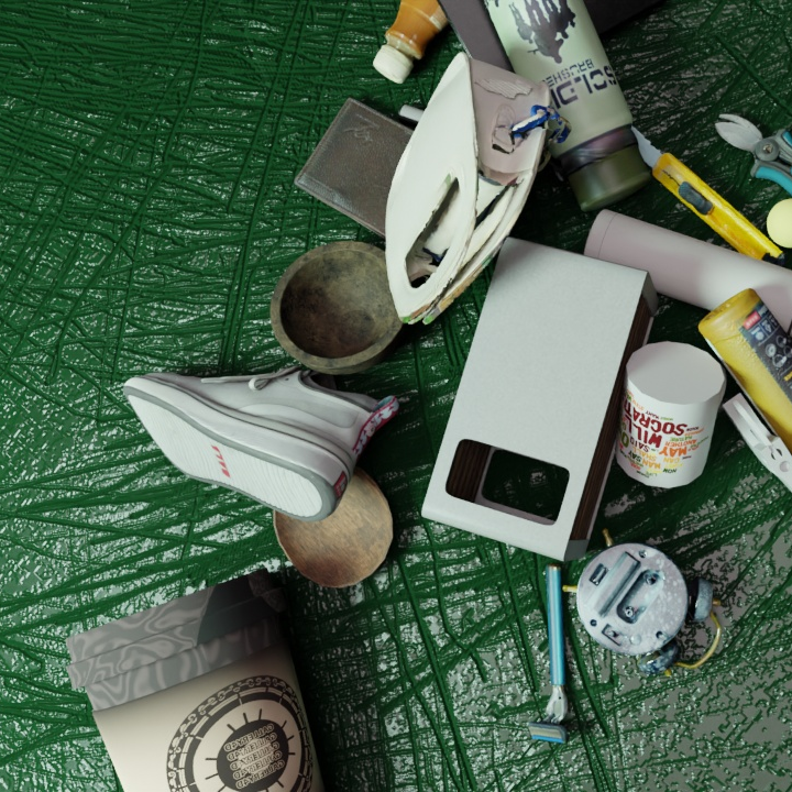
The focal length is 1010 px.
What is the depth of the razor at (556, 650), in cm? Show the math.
Edges: (548, 565), (547, 742)
Real size across the view: about 14.8 cm
Size in the image = sqrt((548 - 547)^2 + (742 - 565)^2) = 177 px
Distance = focal length * real size / size in the image = 1010 * 14.8 / 177 = 84.5 cm
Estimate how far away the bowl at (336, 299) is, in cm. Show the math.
Edges: (336, 241), (336, 374)
Real size across the view: about 11.7 cm
Size in the image = 374 - 241 = 133 px
Distance = focal length * real size / size in the image = 1010 * 11.7 / 133 = 88.8 cm
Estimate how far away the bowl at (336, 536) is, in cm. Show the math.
Edges: (287, 557), (389, 505)
Real size across the view: about 10.1 cm
Size in the image = sqrt((389 - 287)^2 + (557 - 505)^2) = 114 px
Distance = focal length * real size / size in the image = 1010 * 10.1 / 114 = 89.5 cm
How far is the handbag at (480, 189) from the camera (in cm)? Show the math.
Edges: (511, 71), (403, 322)
Real size across the view: about 21.6 cm
Size in the image = sqrt((511 - 403)^2 + (322 - 71)^2) = 273 px
Distance = focal length * real size / size in the image = 1010 * 21.6 / 273 = 79.9 cm
